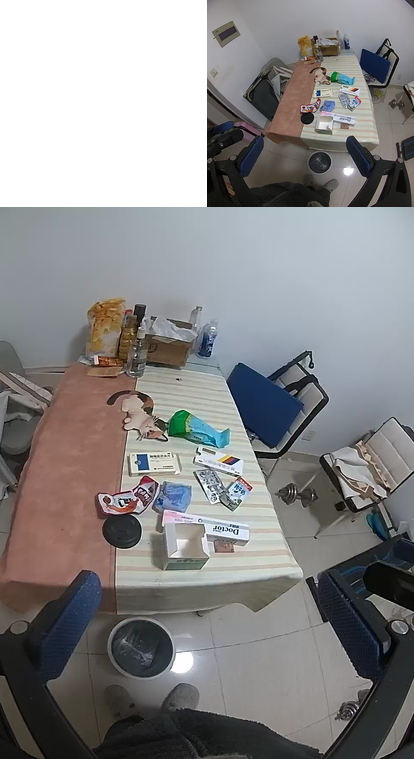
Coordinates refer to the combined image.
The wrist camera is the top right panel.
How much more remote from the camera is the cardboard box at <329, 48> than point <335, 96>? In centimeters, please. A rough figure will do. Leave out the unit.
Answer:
24
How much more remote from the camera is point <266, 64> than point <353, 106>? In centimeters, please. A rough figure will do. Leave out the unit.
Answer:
83
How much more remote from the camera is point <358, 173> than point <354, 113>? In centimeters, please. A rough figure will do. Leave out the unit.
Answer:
25
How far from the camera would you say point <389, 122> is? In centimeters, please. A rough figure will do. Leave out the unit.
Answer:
107
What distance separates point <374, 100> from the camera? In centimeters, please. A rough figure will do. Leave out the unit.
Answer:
130
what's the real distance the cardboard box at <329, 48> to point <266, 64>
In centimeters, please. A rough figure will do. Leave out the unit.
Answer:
103
